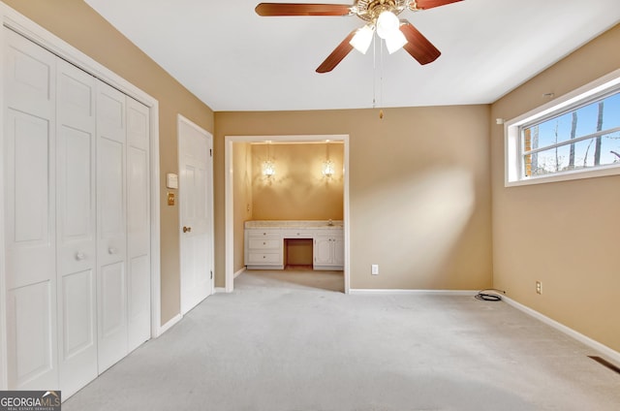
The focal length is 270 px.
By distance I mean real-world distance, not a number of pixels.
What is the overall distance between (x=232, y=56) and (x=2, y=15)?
4.67 feet

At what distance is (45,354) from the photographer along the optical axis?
1.51 meters

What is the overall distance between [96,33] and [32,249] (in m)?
1.49

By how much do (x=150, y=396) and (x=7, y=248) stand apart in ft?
3.82

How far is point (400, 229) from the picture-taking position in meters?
3.66

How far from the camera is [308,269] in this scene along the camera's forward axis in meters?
5.13

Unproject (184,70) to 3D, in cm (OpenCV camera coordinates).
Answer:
(-123, -133, 263)

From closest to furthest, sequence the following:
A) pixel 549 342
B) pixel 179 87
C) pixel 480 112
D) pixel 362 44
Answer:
pixel 362 44, pixel 549 342, pixel 179 87, pixel 480 112

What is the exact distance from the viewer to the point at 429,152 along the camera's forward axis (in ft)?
11.9

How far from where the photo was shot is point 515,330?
2.57 meters

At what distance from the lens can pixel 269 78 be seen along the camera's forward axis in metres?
2.79

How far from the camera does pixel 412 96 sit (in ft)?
10.8

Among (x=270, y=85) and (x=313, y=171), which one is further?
(x=313, y=171)

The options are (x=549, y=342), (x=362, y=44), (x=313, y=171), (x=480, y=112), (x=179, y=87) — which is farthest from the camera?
(x=313, y=171)

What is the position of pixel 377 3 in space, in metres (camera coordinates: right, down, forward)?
(0.36, -1.09, 1.45)

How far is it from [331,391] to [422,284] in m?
2.37

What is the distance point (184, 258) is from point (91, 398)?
1470 millimetres

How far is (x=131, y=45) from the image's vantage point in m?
2.19

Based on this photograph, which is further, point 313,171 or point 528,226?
point 313,171

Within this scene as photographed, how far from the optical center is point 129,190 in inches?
85.8

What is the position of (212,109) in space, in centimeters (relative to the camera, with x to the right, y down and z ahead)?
(-135, -134, 372)

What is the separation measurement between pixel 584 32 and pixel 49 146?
3.81m

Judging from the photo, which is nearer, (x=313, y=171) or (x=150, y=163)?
(x=150, y=163)
